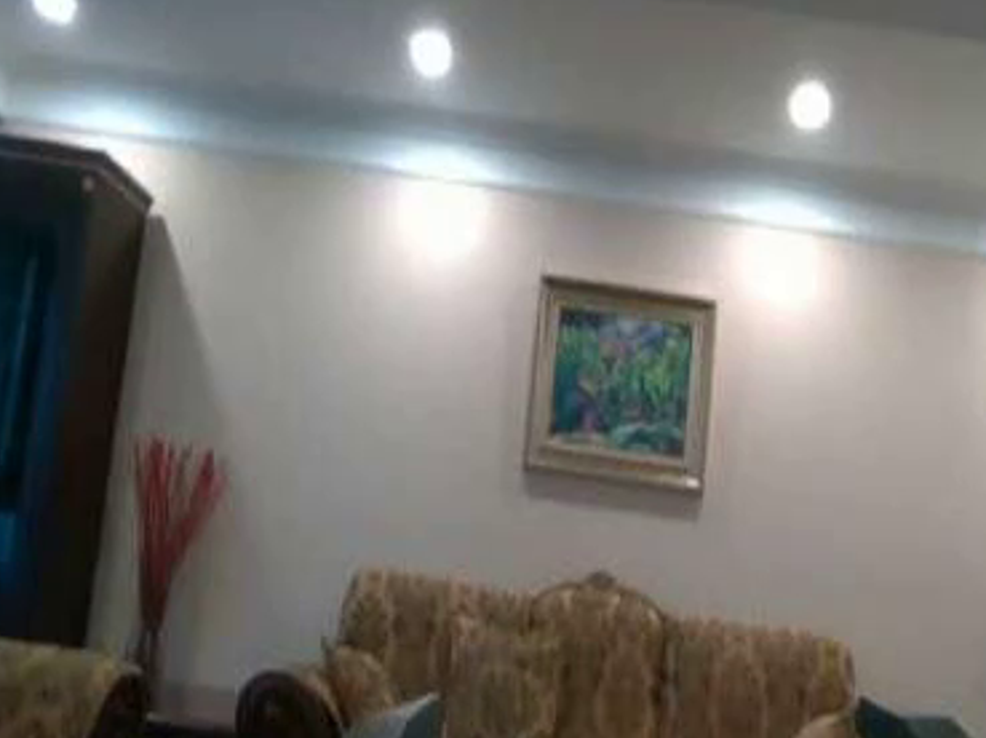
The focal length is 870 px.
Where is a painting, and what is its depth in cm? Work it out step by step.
Location: (621, 381)
Edge pixels: (533, 377), (708, 395)
Apparent size = sqrt((708 - 533)^2 + (395 - 377)^2) = 176 px
Actual size ≈ 77.3 cm
Distance from the camera = focal length * actual size / apparent size = 870 * 77.3 / 176 = 382.1 cm
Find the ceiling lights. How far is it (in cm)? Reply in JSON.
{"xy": [813, 105], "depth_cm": 349.9}
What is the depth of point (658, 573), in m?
3.73
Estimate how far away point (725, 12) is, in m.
3.06
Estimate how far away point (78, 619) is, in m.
3.59
